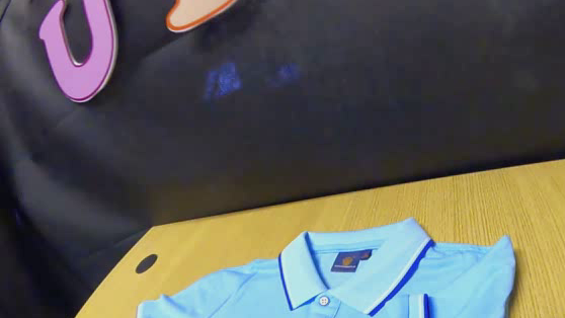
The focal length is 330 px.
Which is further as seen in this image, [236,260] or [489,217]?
[236,260]

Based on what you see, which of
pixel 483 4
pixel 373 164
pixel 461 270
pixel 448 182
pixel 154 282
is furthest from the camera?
pixel 154 282

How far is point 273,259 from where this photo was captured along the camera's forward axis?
376 millimetres

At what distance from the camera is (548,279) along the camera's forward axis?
0.568ft

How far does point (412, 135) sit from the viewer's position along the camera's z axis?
0.373 metres

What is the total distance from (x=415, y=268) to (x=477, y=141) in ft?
0.668

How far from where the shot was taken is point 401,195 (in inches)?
15.20

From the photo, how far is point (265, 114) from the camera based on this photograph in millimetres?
428

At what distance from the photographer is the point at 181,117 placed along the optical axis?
469 mm

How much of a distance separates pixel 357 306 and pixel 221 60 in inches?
14.35

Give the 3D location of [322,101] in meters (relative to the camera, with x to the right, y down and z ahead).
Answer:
(0.046, -0.080, 0.393)

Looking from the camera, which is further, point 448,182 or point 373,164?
point 373,164

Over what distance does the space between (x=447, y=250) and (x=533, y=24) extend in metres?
0.304

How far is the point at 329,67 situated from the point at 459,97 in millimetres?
157

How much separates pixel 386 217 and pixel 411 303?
0.154 meters

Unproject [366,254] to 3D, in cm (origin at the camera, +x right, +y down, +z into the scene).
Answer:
(8.5, 11.4, 31.9)

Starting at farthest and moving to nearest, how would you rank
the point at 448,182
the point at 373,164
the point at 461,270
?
the point at 373,164 → the point at 448,182 → the point at 461,270

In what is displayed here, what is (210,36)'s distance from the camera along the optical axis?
399 mm

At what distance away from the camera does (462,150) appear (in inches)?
14.08

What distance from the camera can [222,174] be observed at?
50.3cm

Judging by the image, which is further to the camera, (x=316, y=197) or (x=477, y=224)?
(x=316, y=197)

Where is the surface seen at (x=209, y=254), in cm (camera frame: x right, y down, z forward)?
(-11.8, 15.1, 45.8)

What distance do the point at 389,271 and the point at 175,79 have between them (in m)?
0.400
